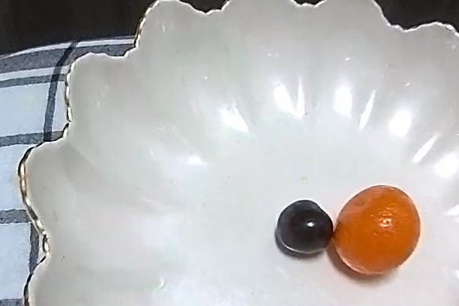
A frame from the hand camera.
Does the right side of the frame lie nearer to the dark grape at (304, 230) than the left side does? Answer: Yes.
In pixel coordinates, is x of the mandarin at (378, 230) minus x of the dark grape at (304, 230) positive or negative? Answer: Positive.
Were the mandarin at (378, 230) exchanged with an item placed at the very middle of the picture, in which direction, right or left, would the item be carried? Answer: Right.
